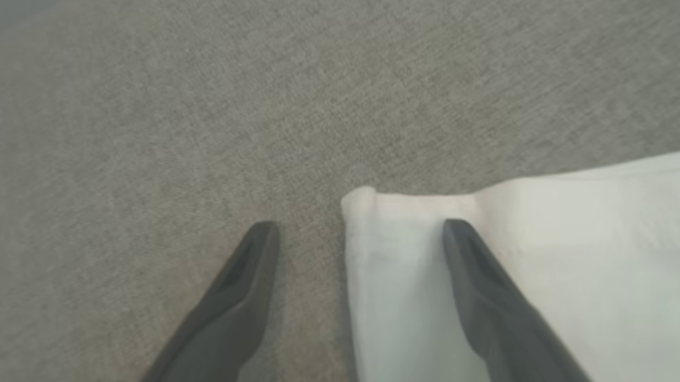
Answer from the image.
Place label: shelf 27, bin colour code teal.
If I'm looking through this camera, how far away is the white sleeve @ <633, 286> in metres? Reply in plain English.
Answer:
Along the camera's viewing axis, the white sleeve @ <633, 286> is 0.090 m out.
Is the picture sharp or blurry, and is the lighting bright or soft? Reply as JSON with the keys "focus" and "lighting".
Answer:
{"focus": "blurry", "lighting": "soft"}
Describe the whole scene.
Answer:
A piece of white cloth lies on a grey, woven-looking surface, running off the right and bottom of the view. Two dark gripper fingers reach in from the bottom edge, one over the bare surface and one over the cloth. The picture is somewhat blurry.
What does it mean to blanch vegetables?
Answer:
Boil briefly, then cool in ice water
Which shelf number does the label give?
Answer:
The label gives shelf 27.
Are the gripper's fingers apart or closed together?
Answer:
Apart
